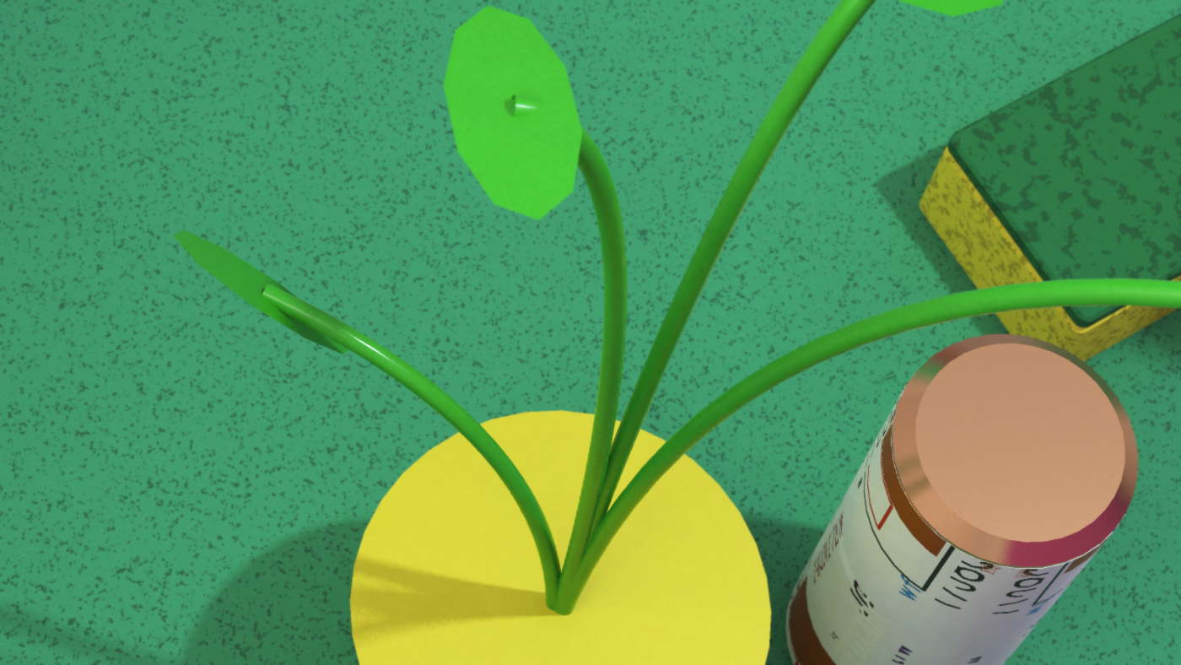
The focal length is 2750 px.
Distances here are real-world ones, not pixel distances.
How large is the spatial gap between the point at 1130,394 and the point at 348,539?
0.21m

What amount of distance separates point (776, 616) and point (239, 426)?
0.475ft

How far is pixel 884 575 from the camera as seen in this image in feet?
1.99

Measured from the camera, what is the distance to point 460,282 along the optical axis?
28.58 inches

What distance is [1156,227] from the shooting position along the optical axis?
2.332 ft

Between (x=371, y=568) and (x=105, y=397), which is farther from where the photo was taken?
(x=105, y=397)

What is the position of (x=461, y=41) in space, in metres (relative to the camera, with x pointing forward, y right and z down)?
(0.410, -0.019, -0.043)

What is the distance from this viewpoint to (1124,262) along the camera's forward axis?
2.314ft

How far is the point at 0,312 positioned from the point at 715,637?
21.9cm

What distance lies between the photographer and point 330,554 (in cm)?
69.1

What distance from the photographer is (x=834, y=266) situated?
741 mm

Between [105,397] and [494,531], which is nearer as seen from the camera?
[494,531]

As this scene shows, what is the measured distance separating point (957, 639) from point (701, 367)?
136 millimetres

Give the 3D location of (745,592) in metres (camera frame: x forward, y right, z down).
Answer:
(0.610, 0.034, 0.058)

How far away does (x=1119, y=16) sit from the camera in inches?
30.89

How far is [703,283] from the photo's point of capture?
0.46 m

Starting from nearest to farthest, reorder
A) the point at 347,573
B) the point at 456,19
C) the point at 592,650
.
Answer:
the point at 592,650
the point at 347,573
the point at 456,19

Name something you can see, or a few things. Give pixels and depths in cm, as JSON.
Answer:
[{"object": "can", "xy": [967, 510], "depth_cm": 56.9}]
